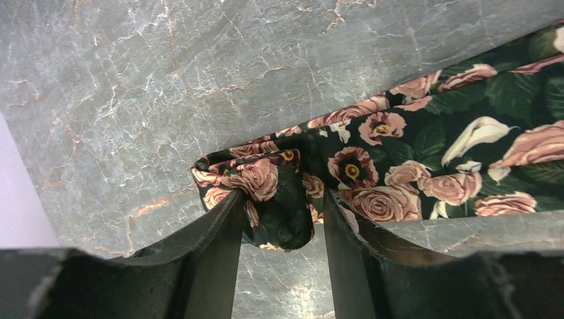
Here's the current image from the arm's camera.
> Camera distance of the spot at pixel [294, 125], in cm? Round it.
15 cm.
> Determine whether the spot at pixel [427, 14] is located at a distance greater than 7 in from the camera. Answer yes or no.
No.
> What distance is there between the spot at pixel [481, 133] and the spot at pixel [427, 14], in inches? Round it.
2 in.
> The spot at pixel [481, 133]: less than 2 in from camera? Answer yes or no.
No.
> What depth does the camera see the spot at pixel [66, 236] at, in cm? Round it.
38 cm.
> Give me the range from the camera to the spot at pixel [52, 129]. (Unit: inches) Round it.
12 in.
